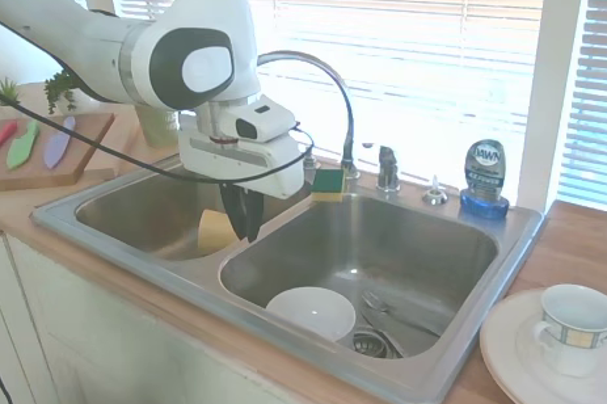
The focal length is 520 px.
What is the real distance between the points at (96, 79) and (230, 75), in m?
0.14
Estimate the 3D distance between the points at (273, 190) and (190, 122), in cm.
15.8
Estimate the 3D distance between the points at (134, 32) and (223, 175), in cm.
22.6
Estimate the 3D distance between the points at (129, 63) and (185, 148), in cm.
21.4
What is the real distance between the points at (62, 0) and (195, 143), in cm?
24.5
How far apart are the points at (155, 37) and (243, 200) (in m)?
0.26
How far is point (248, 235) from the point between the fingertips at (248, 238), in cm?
2.3
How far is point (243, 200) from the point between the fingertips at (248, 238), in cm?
7.4
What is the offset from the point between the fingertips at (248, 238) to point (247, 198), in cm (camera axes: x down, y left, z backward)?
-5.9, -0.7, 5.4
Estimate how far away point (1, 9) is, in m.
0.46
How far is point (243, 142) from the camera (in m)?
0.63
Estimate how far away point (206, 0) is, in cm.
56.0
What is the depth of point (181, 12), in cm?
54.6
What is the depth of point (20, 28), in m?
0.50
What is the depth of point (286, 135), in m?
0.64
